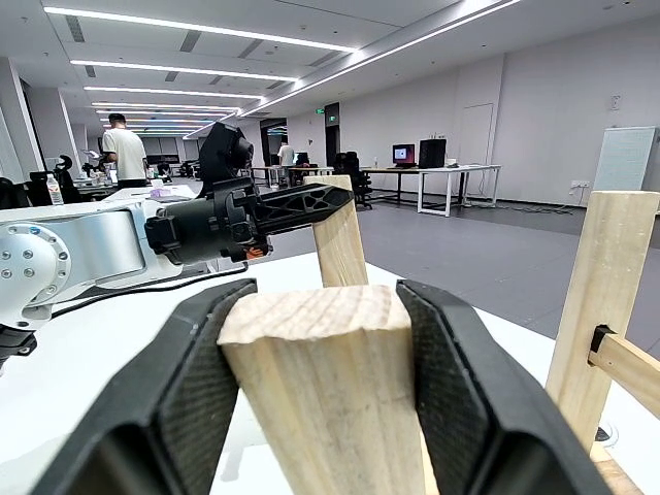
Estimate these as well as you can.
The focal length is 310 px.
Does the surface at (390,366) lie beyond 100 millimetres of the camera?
Nope
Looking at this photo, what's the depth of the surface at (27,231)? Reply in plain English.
I'd estimate 201 millimetres.
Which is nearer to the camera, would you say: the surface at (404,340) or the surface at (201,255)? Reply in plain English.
Going with the surface at (404,340).
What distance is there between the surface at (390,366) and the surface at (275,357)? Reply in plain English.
Approximately 28 millimetres.
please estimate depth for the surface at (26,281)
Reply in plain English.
Close to 199 millimetres.
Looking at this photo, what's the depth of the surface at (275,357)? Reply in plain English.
Estimated at 75 millimetres.
